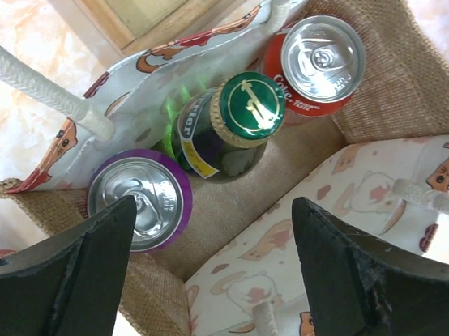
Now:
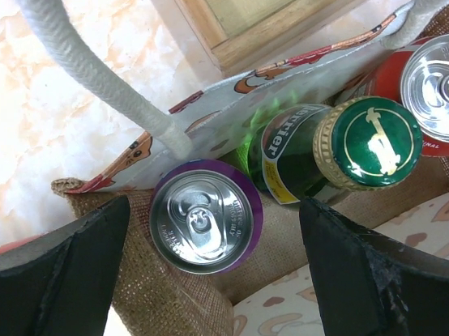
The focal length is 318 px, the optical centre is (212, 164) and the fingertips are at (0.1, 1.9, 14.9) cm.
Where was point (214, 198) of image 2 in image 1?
[145, 181]
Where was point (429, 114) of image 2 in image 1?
[309, 82]
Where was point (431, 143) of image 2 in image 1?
[313, 105]
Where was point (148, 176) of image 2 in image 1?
[82, 170]
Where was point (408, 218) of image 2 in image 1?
[316, 175]
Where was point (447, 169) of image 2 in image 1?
[340, 129]
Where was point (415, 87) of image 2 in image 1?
[293, 62]
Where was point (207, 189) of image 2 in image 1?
[138, 175]
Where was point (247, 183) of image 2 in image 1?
[173, 165]
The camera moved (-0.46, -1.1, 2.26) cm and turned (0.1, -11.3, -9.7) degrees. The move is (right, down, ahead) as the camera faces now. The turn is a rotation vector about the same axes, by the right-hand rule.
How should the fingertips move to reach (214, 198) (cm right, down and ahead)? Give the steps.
Same point in image 1: (145, 181)
Lens distortion: small
With the camera's turn undone = (145, 181) rotated by (-0.1, 11.3, 9.7) degrees = (206, 175)
Shift in y = 175 - 198 = -23 px
Pixels from centre = 175 - 164 = 11 px
Depth = (focal length * move down - pixels from centre * move ahead) / shift = (318 * (-1.1) - 11 * 2.26) / (-23) = (-349.8 - 24.86) / (-23) = -374.66 / (-23) = 16.3 cm
Right of the camera = (x - centre x) * depth / focal length = (214 - 212) * 16.3 / 318 = 0.1 cm
Down from the camera = (y - centre y) * depth / focal length = (198 - 164) * 16.3 / 318 = 1.7 cm
Offset = (right, down, depth) - fingertips = (0.1, 1.7, 16.3) - (0.1, 1.9, 14.9) = (0.0, -0.2, 1.4) cm
Is that point where the fingertips would close? maybe
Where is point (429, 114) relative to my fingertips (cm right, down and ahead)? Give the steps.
Same point in image 1: (309, 82)
Lens distortion: small, but the point shifts too little to triangulate reliably
Estimated depth: about 15.1 cm
Right of the camera: about 10.5 cm
Down from the camera: about -2.4 cm
Offset = (right, down, depth) - fingertips = (10.5, -2.4, 15.1) - (0.1, 1.9, 14.9) = (10.4, -4.3, 0.2) cm
Is that point where the fingertips would close? no
